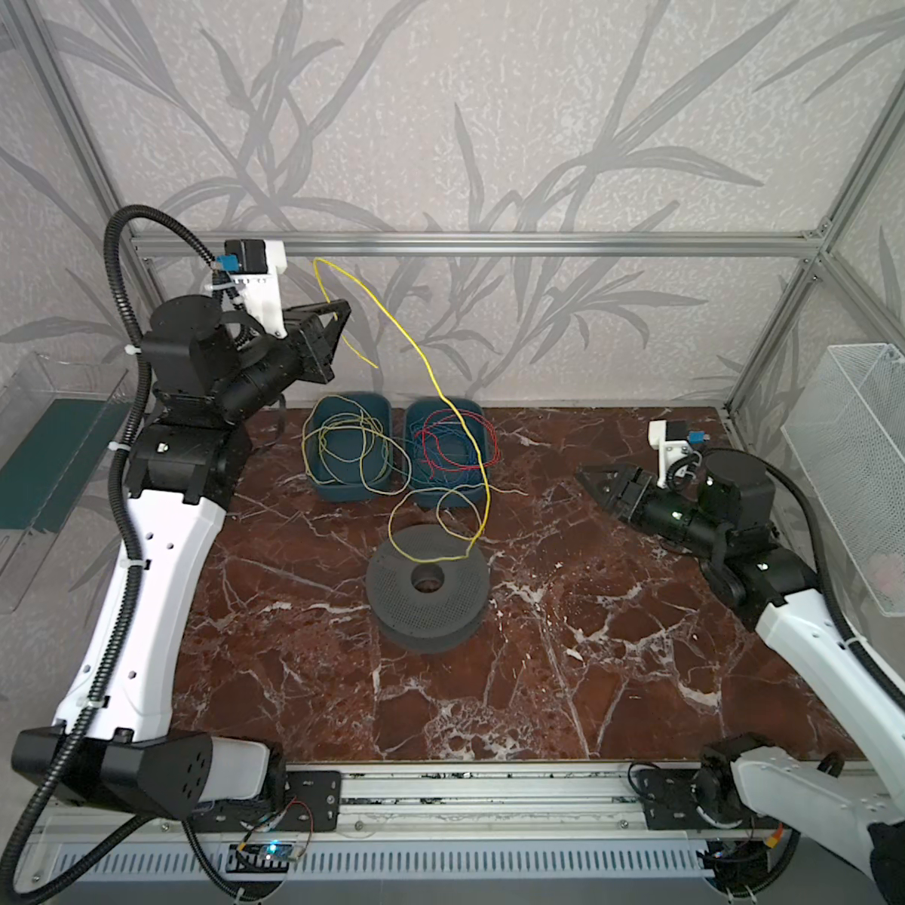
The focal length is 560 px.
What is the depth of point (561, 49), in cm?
76.9
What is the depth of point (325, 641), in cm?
90.1
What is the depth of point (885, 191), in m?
0.859
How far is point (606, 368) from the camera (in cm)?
121.8
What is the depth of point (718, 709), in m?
0.836
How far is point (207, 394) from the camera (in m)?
0.464
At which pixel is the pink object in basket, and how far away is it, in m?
(892, 581), 0.737 m
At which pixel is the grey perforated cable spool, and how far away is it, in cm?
(427, 584), 95.9 cm
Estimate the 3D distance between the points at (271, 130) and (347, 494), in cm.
61.8
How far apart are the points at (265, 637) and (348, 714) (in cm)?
19.2
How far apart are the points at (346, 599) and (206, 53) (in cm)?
83.8
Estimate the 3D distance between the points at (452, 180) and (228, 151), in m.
0.353
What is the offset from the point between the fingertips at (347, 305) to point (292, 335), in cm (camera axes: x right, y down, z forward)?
-3.7, 5.1, -8.7
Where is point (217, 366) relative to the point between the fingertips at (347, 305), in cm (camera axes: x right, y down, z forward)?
-8.2, 9.2, -15.3
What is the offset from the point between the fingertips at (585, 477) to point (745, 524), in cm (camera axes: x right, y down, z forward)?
12.0, 4.1, -18.1
